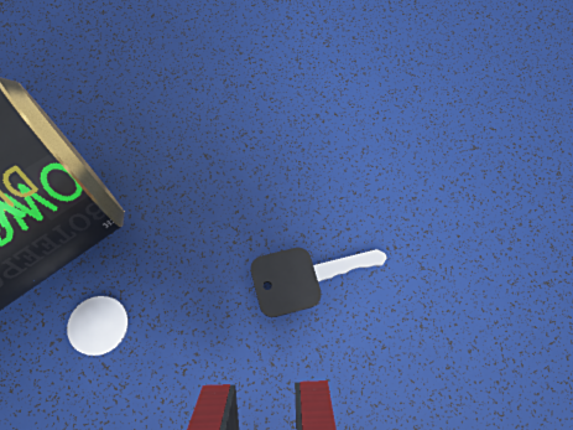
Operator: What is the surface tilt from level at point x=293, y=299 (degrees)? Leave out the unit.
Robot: 0
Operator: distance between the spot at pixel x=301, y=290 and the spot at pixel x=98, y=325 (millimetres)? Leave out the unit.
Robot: 87
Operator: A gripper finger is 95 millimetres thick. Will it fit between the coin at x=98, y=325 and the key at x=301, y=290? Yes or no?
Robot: No.
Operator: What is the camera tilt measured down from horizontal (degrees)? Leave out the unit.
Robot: 67
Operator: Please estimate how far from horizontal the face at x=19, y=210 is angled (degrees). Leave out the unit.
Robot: 48
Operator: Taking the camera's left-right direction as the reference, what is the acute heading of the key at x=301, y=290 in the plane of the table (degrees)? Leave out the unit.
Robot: 15
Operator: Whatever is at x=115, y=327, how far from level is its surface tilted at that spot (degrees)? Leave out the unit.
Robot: 0
